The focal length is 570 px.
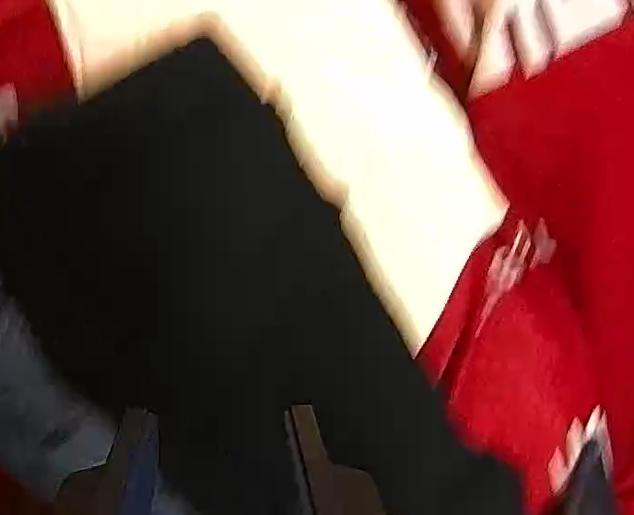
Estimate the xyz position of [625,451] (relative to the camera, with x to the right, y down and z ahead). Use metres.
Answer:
(0.401, 0.237, 0.617)

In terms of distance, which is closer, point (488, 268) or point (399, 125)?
point (399, 125)

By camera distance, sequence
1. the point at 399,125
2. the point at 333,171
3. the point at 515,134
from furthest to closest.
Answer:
the point at 515,134 > the point at 399,125 > the point at 333,171

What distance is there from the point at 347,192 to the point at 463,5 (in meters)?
0.268

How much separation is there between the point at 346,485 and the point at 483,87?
0.485 metres

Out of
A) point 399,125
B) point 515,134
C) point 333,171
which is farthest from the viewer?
point 515,134

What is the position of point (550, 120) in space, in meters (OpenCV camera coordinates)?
(0.228, -0.130, 0.505)

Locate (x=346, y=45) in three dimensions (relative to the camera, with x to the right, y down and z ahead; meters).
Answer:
(0.024, -0.148, 0.379)

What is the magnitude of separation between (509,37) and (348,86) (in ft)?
0.701

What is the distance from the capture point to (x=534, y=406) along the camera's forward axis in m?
0.493

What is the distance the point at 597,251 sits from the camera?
543 mm

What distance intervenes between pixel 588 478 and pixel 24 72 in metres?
0.640

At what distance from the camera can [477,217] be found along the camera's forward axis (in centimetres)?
47.6

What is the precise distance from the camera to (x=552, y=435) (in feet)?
1.648

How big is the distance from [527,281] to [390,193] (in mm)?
291

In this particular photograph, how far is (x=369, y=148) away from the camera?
0.365 metres

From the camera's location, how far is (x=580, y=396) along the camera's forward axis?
57.4cm

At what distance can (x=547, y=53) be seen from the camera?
480mm

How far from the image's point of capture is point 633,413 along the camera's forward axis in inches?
23.23

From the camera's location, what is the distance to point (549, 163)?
0.524 m

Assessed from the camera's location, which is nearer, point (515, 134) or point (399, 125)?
point (399, 125)

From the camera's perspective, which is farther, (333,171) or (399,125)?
(399,125)

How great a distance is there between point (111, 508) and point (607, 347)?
0.618m
